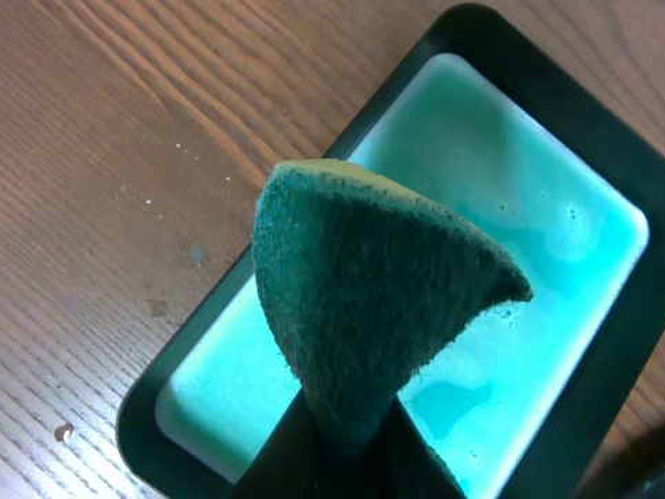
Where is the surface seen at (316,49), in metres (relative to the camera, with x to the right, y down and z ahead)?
(-0.009, -0.112, 0.251)

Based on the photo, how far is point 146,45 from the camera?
23.8 centimetres

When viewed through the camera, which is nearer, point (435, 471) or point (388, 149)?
point (435, 471)

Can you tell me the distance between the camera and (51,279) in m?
0.218

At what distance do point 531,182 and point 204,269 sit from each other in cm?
18.9

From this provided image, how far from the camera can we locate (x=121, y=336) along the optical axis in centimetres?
21.9

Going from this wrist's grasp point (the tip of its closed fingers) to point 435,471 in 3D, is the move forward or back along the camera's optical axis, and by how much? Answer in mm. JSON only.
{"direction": "back", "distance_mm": 36}

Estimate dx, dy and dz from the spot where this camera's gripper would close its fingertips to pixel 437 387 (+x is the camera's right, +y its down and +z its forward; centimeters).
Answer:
(5.3, 3.9, 14.1)

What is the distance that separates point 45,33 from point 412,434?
0.264 meters

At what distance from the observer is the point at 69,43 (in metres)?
0.232

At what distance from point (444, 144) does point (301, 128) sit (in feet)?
0.264

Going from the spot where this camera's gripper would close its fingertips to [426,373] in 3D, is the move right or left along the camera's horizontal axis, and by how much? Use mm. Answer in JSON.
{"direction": "right", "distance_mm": 48}

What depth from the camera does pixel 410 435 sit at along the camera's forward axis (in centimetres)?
7.0

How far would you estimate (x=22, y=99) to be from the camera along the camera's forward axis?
0.226 m

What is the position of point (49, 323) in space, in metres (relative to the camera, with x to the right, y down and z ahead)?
(-0.134, 0.035, 0.215)

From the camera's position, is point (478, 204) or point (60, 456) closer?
point (60, 456)

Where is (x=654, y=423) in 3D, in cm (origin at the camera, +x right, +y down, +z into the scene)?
(18.9, 10.2, 25.5)

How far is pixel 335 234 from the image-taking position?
8.0cm

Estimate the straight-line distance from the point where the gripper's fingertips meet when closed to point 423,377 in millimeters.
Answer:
152

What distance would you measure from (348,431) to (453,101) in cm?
22.2

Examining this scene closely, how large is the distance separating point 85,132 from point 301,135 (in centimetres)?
10.8

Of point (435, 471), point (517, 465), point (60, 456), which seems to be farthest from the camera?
point (517, 465)

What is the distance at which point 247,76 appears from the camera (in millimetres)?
243

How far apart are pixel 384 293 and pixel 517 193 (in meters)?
0.206

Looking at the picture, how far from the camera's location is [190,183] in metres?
0.232

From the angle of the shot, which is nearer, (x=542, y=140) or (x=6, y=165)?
(x=6, y=165)

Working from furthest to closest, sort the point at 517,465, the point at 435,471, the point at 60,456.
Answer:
the point at 517,465, the point at 60,456, the point at 435,471
